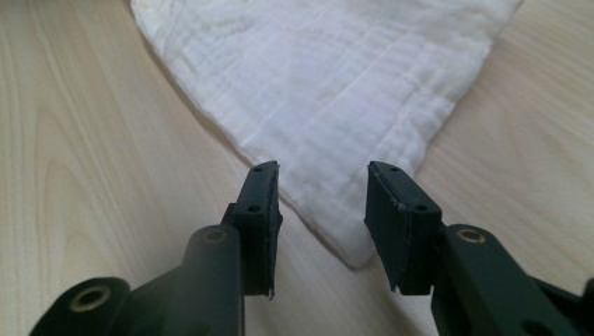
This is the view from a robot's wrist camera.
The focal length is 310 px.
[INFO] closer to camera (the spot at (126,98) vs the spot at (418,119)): the spot at (418,119)
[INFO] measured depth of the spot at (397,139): 131 millimetres
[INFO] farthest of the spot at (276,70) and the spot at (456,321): the spot at (276,70)
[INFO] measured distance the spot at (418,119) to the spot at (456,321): 95 millimetres
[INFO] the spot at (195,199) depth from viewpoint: 128 millimetres
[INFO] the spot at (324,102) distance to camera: 144 millimetres
